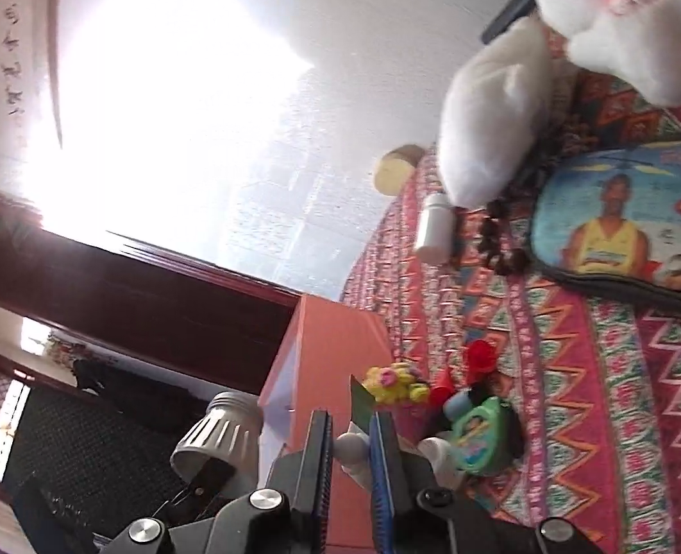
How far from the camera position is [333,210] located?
2.898 ft

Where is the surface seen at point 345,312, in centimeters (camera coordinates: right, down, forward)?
(0.7, 4.7, 52.9)

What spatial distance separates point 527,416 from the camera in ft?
0.795

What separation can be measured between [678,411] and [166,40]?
2.745 feet

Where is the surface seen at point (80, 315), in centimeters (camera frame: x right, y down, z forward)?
(-117.6, 14.4, 150.0)

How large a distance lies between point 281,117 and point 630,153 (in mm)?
643

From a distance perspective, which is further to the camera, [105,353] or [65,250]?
[105,353]

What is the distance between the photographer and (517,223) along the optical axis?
1.090 ft

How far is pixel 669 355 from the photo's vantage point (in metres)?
0.151

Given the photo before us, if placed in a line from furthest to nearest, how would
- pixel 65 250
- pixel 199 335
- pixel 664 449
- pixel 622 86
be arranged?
pixel 199 335, pixel 65 250, pixel 622 86, pixel 664 449

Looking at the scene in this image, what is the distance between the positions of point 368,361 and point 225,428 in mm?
265

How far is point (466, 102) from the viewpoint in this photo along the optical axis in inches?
11.14

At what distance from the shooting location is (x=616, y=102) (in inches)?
9.12

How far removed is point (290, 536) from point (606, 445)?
0.194 metres

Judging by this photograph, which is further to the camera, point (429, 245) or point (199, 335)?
point (199, 335)

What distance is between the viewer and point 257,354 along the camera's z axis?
5.705 ft

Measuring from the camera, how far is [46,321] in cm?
146.7

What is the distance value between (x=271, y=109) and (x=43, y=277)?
1.489 m

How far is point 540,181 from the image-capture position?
27.4cm

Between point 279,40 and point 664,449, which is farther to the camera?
point 279,40

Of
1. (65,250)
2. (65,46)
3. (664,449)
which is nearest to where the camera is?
(664,449)

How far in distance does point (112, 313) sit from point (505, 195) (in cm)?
170.7

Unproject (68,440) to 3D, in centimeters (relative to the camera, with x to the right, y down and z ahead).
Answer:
(-168.9, 95.1, 185.5)
